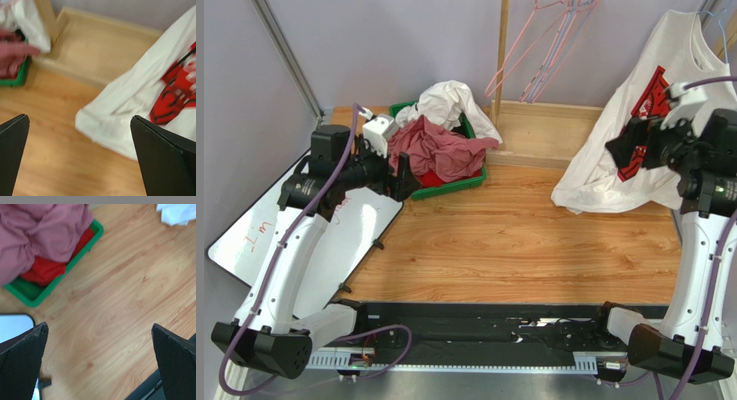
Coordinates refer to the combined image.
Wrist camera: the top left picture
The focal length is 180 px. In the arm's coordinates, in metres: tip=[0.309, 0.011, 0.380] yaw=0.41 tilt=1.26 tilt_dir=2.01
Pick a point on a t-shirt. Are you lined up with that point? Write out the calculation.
T-shirt: at (194, 81)
Where the gripper would land if lowered vertically: (91, 151)
Gap right in the picture: about 0.222 m
Gap up in the picture: about 0.124 m
Picture right, in the arm's axes = (cos(yaw), sin(yaw)) = (cos(0.41), sin(0.41)) = (0.917, 0.399)
Picture up, in the arm's axes = (-sin(yaw), cos(yaw)) = (-0.399, 0.917)
Move = gap right * picture right + gap up * picture up = 0.222 * (0.917, 0.399) + 0.124 * (-0.399, 0.917) = (0.154, 0.202) m
New position = tip + move = (0.309, 0.011) + (0.154, 0.202) = (0.463, 0.213) m
Distance to move = sqrt(0.154^2 + 0.202^2) = 0.254 m
Lined up (within 0.02 m)? 0.254 >= 0.02, so no
